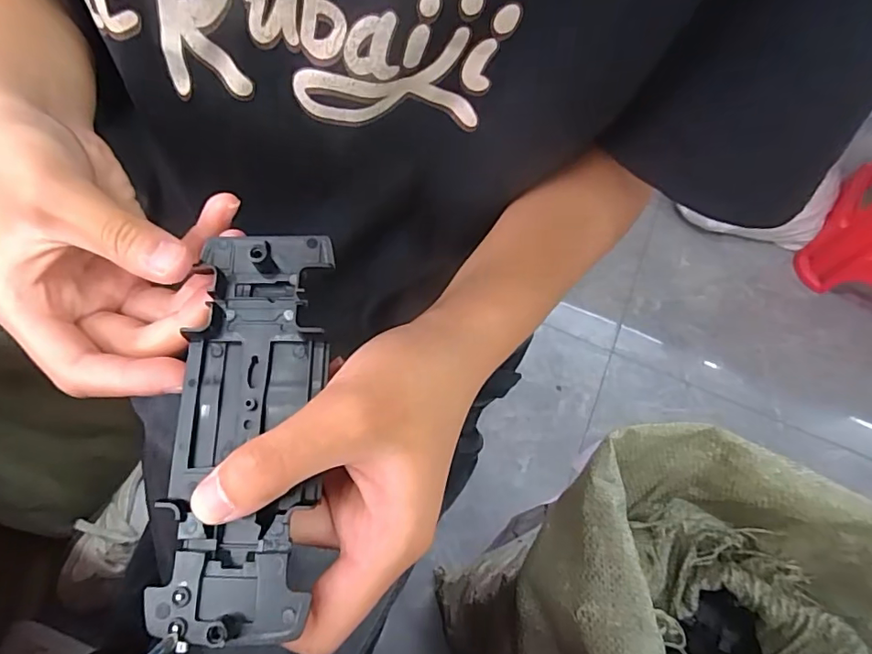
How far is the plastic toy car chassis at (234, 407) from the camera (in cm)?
17.0
